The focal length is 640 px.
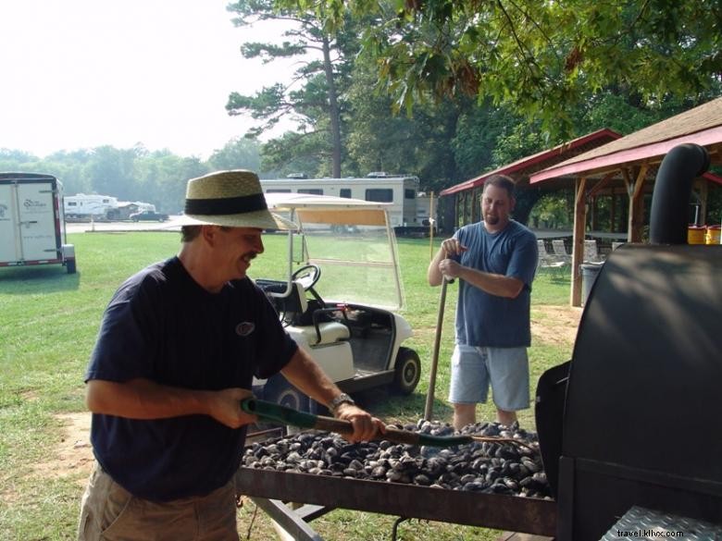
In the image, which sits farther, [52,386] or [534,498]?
[52,386]

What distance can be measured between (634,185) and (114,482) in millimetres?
11028

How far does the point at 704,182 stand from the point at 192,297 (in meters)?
17.8

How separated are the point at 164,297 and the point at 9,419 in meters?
4.83

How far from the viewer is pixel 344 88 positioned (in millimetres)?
36812

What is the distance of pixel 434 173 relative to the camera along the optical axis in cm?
3431

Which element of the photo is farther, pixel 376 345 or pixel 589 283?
pixel 589 283

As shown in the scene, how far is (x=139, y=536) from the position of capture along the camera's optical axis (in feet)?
6.51

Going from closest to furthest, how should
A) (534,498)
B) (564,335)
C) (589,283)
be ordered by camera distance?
(534,498), (564,335), (589,283)

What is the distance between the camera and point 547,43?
242 inches

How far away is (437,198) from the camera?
3200cm

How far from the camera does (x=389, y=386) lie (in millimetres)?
6555

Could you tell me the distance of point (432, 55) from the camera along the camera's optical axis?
168 inches

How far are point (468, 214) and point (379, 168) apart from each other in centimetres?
845

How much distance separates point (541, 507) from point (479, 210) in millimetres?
24986

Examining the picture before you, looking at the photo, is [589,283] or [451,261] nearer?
[451,261]

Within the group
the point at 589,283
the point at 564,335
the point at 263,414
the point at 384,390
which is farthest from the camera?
the point at 589,283

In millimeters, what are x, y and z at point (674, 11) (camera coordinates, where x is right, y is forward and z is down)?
(2533, 5184, -2095)

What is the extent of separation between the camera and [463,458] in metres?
3.00

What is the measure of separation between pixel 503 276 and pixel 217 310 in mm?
2214

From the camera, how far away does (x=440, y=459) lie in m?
2.94

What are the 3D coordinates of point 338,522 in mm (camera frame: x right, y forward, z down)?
(-141, 3973, 1566)

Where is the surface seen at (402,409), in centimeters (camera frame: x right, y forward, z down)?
(39, 609, 132)
